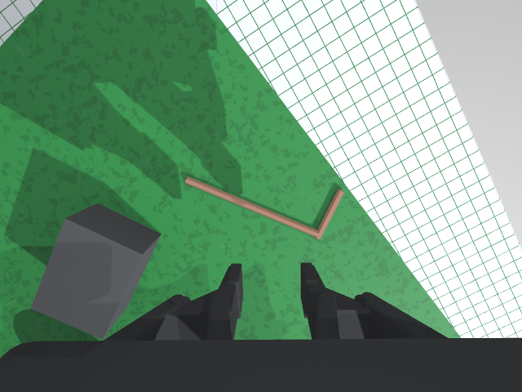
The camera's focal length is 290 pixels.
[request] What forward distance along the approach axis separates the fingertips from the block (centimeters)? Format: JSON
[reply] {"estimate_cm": 0.7}
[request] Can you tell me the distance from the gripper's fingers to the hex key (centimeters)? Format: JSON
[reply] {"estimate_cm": 3.9}
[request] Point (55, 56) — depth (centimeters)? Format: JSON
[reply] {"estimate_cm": 14.5}
